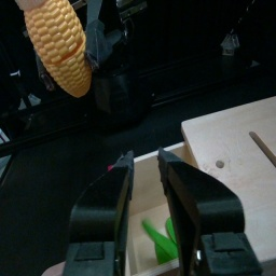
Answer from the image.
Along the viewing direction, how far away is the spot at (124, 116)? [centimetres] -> 48.3
